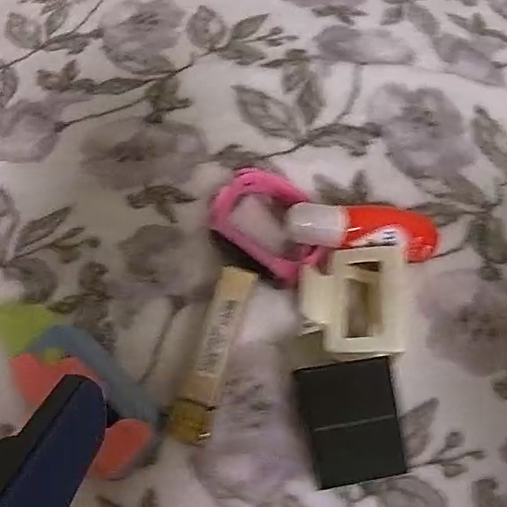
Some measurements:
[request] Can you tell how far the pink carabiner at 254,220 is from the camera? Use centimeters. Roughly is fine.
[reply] 28 centimeters, roughly.
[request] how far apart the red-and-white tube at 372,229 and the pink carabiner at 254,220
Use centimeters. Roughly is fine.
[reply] About 7 centimeters apart.
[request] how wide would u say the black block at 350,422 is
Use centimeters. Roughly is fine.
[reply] Best guess: 4 centimeters.
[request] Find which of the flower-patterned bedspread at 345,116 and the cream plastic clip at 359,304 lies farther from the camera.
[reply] I think the flower-patterned bedspread.
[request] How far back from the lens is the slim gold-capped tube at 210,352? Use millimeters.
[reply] Looks like 220 millimeters.
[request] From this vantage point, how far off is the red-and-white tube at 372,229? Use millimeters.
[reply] Around 250 millimeters.
